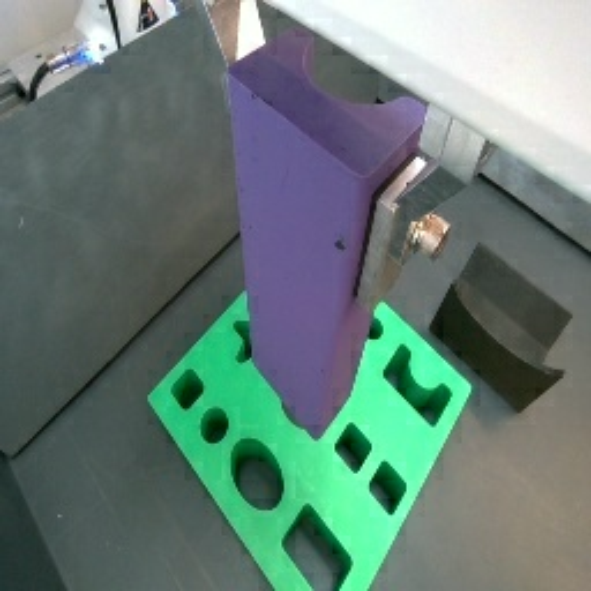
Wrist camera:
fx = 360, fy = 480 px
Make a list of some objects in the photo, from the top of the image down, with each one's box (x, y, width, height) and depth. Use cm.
- black curved block: [429, 245, 144, 166]; 44.0 cm
- green shape sorting board: [150, 296, 321, 295]; 31.4 cm

